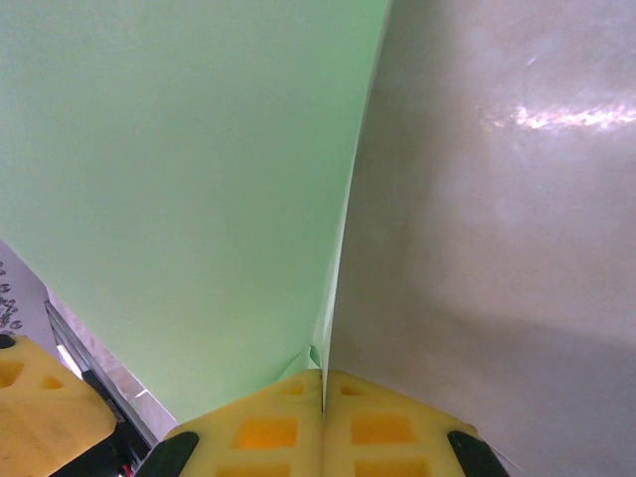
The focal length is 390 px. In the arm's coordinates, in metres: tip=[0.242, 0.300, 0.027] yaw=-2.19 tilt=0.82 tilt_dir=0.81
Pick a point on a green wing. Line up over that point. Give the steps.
Green wing: at (180, 179)
Where the gripper would land: (368, 358)
Offset right in the picture ≈ -0.036 m
Offset up in the picture ≈ 0.048 m
Picture right, in the arm's axes = (cos(yaw), sin(yaw)) = (cos(-2.19), sin(-2.19)) = (-0.580, -0.814)
Picture up, in the arm's axes = (-sin(yaw), cos(yaw)) = (0.814, -0.580)
Move = offset right × picture right + offset up × picture up = -0.036 × (-0.580, -0.814) + 0.048 × (0.814, -0.580) = (0.060, 0.001) m
Goal = tip + move = (0.242, 0.300) + (0.060, 0.001) = (0.302, 0.301) m
Distance to move = √(0.060² + 0.001²) = 0.060 m
Lined up already (within 0.02 m)? 0.060 ≥ 0.02, so no
